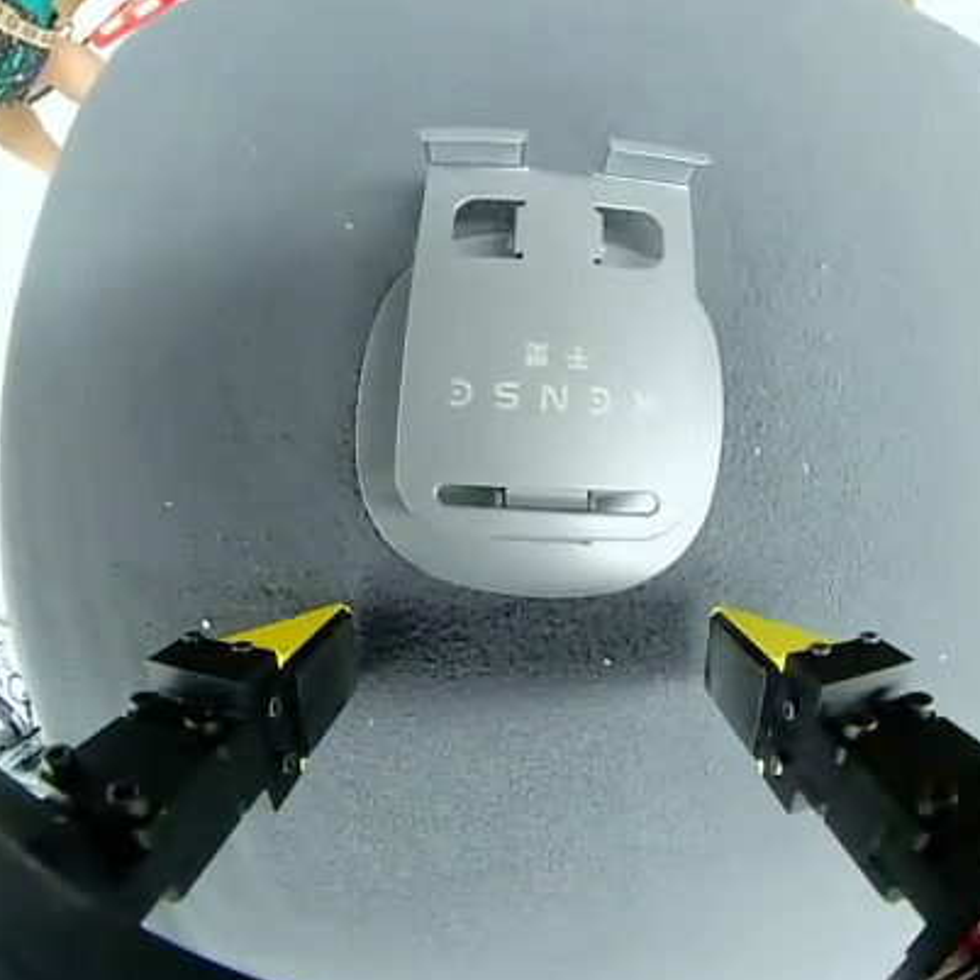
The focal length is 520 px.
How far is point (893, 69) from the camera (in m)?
0.134
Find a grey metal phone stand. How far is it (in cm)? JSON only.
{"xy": [542, 388], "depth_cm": 9.7}
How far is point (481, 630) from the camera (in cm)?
11.1
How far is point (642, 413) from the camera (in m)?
0.097
